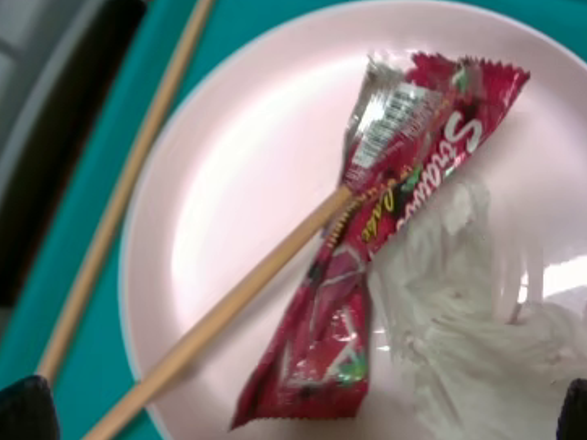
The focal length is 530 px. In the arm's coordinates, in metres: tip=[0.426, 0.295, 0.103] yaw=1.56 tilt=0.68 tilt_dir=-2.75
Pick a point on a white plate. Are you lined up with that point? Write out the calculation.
White plate: at (242, 166)
Where the gripper would land if lowered vertically: (389, 363)
Gap right in the image ≈ -0.057 m
Gap up in the image ≈ 0.075 m
Image right, in the arm's axes = (cos(yaw), sin(yaw)) = (cos(1.56), sin(1.56)) = (0.011, 1.000)
Image up, in the arm's axes = (-sin(yaw), cos(yaw)) = (-1.000, 0.011)
Move = gap right × image right + gap up × image up = -0.057 × (0.011, 1.000) + 0.075 × (-1.000, 0.011) = (-0.076, -0.056) m
Target = tip + move = (0.426, 0.295) + (-0.076, -0.056) = (0.350, 0.239) m
Distance to move = √((-0.076)² + (-0.056)²) = 0.094 m
Lined up (within 0.02 m)? 0.094 ≥ 0.02, so no
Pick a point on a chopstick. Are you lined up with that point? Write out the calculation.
Chopstick: at (55, 351)
Where the gripper would land if lowered vertically: (389, 363)
Gap right in the image ≈ -0.147 m
Gap up in the image ≈ -0.001 m
Image right, in the arm's axes = (cos(yaw), sin(yaw)) = (cos(1.56), sin(1.56)) = (0.011, 1.000)
Image up, in the arm's axes = (-sin(yaw), cos(yaw)) = (-1.000, 0.011)
Move = gap right × image right + gap up × image up = -0.147 × (0.011, 1.000) + (-0.001) × (-1.000, 0.011) = (-0.001, -0.147) m
Target = tip + move = (0.426, 0.295) + (-0.001, -0.147) = (0.425, 0.148) m
Distance to move = √((-0.001)² + (-0.147)²) = 0.147 m
Lined up (within 0.02 m)? 0.147 ≥ 0.02, so no
